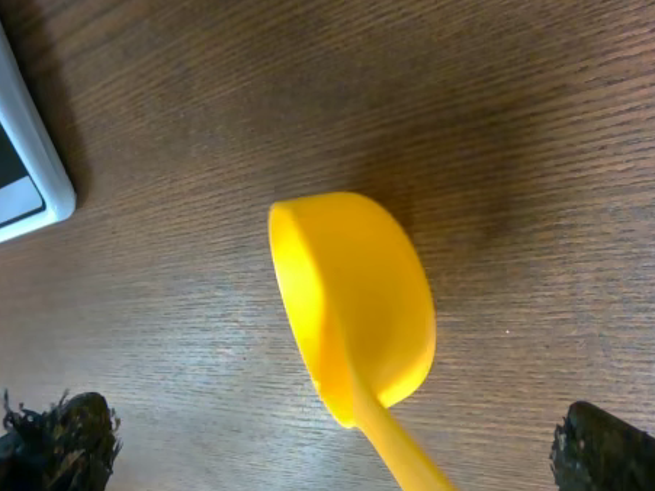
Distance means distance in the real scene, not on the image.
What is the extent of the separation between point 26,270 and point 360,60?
244mm

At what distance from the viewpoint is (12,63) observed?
8.47 inches

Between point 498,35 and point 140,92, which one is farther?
point 140,92

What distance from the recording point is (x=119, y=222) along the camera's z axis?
0.737 ft

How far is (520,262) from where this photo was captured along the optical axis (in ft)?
0.446

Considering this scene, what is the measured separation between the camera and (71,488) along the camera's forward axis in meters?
0.084

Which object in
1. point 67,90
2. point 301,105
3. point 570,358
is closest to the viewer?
point 570,358

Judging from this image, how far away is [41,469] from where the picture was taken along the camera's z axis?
74 millimetres

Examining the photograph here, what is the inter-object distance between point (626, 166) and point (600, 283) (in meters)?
0.032

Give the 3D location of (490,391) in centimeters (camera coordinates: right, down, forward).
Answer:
(5.4, 4.8, 15.3)

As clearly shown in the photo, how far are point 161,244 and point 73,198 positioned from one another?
5.5 centimetres

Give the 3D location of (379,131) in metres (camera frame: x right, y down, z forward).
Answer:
(0.016, -0.035, 0.146)

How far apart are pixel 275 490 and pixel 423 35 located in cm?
20.6

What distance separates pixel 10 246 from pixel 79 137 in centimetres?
10.9

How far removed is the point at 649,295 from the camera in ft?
0.398

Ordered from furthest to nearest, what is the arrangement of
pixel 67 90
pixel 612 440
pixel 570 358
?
1. pixel 67 90
2. pixel 570 358
3. pixel 612 440

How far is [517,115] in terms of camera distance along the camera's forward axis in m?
0.125

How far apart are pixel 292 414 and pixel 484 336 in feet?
0.315

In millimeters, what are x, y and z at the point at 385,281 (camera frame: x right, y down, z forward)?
(15, 9, 121)

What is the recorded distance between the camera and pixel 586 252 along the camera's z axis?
0.414ft

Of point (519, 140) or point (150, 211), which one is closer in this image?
point (519, 140)

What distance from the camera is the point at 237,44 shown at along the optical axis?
16.3 centimetres

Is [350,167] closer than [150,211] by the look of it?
Yes
